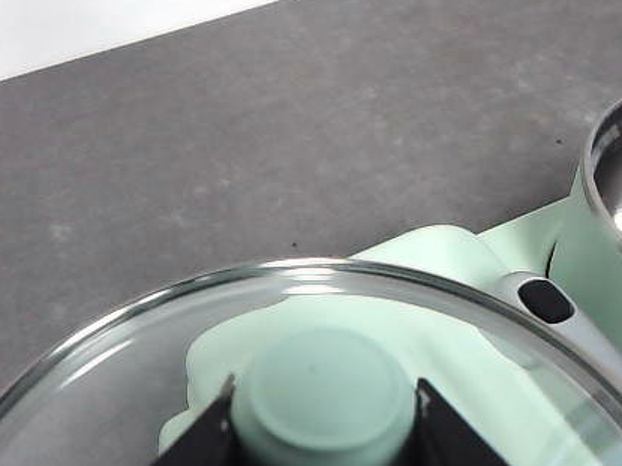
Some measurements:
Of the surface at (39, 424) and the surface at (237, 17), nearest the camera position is the surface at (39, 424).
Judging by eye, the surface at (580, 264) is 31.3 centimeters from the camera.
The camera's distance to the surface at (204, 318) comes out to 17.6 centimeters.
